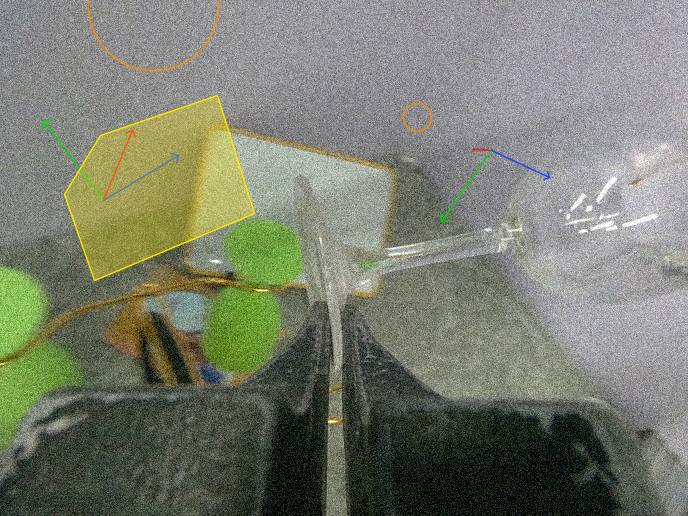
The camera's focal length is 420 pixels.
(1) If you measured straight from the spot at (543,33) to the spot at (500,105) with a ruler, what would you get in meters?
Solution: 0.136
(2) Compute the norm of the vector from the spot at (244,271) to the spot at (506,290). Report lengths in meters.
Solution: 0.640
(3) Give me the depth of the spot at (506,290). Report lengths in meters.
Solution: 0.839
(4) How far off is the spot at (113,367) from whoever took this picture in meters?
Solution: 0.507
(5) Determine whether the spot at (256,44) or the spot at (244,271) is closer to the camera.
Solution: spot at (244,271)
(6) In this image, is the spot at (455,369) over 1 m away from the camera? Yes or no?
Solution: No.
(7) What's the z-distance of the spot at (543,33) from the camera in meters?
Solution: 0.710
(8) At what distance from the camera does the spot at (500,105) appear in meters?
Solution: 0.805
